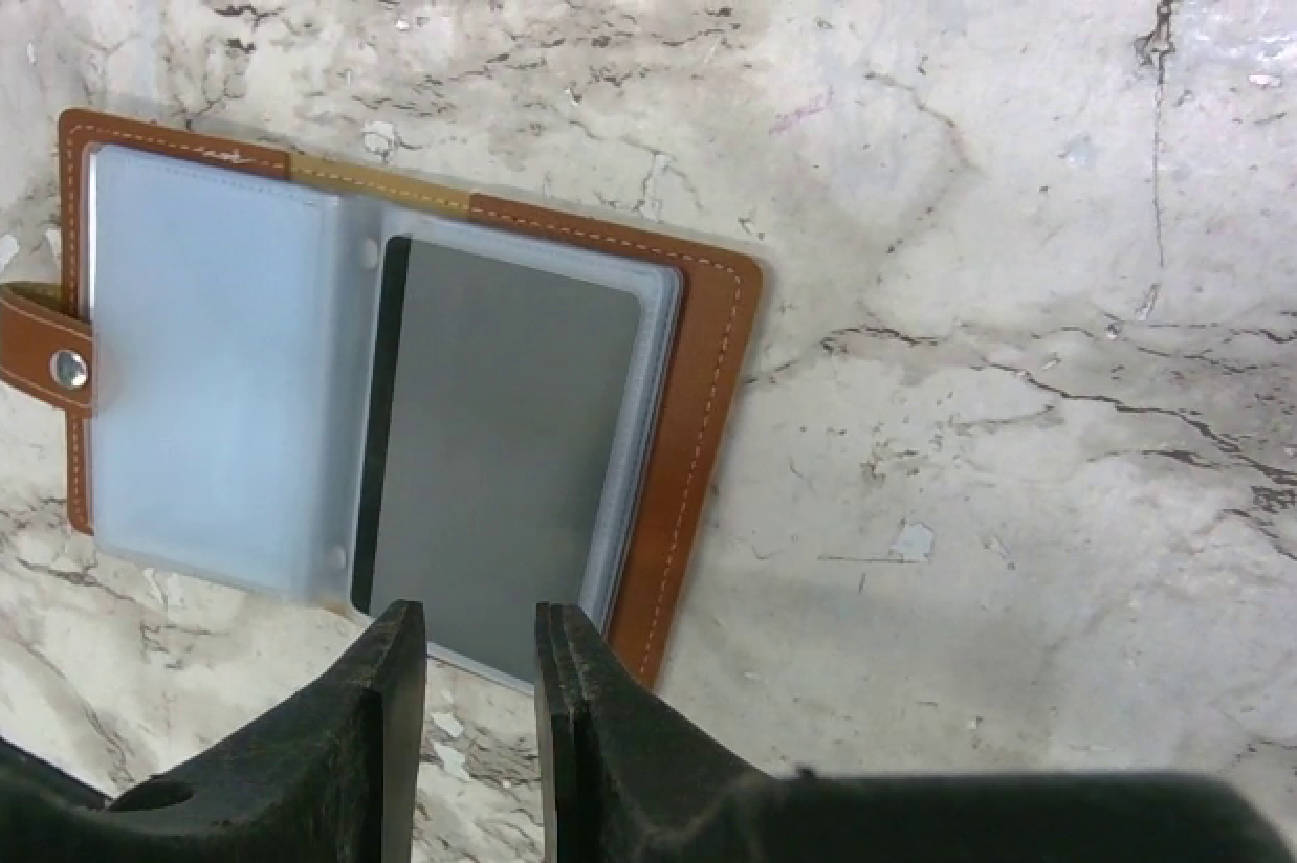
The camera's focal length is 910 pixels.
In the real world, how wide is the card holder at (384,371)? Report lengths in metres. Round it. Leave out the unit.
0.10
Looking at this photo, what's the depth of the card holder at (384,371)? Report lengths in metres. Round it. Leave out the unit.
0.19
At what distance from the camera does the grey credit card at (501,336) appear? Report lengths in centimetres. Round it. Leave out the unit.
17
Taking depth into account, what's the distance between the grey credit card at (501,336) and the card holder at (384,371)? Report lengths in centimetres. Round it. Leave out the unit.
3
